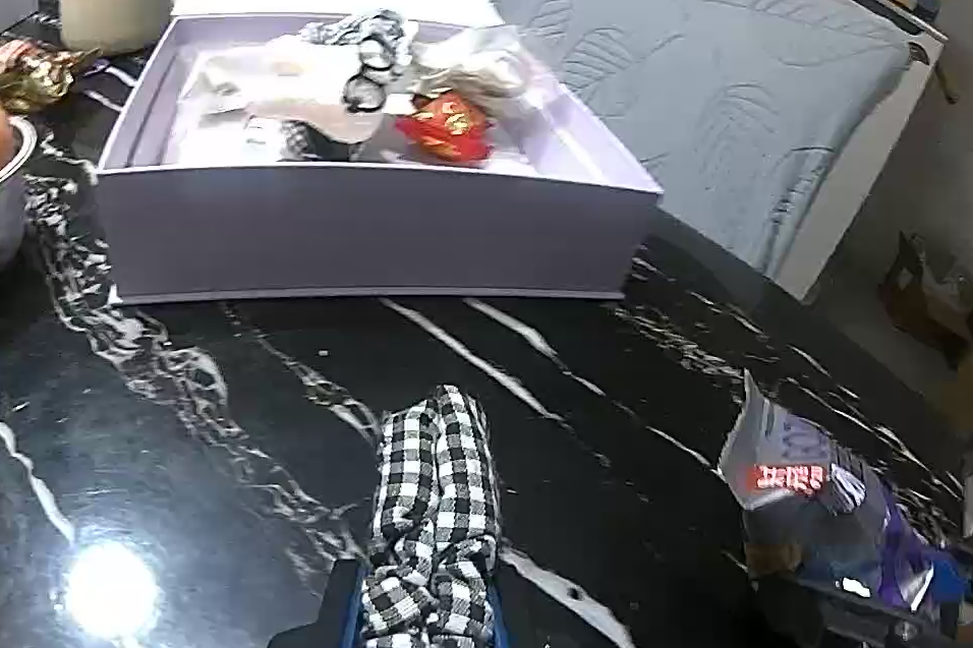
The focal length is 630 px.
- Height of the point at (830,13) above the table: 16 cm.
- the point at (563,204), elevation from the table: 5 cm.
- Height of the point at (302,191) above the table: 5 cm.
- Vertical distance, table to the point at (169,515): 0 cm.
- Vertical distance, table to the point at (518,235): 3 cm.
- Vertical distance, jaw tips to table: 4 cm.
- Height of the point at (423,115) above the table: 3 cm.
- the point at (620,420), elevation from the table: 0 cm.
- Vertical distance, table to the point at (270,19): 5 cm.
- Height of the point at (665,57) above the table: 4 cm.
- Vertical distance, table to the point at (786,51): 10 cm.
